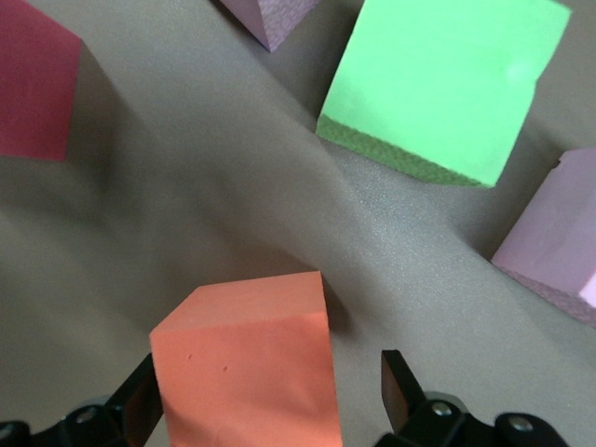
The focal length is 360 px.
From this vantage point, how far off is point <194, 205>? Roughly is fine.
It's roughly 174 mm from the lens.

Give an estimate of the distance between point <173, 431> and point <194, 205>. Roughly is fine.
Estimated: 96 mm.

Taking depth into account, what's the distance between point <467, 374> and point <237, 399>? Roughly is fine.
It's about 123 mm.

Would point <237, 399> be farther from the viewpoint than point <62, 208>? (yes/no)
no

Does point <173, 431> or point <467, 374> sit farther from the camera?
Looks like point <467, 374>.

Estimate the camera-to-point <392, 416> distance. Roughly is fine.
Maybe 131 mm.

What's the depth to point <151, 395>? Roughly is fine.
Roughly 129 mm.

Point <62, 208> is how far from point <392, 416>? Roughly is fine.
It's about 176 mm.

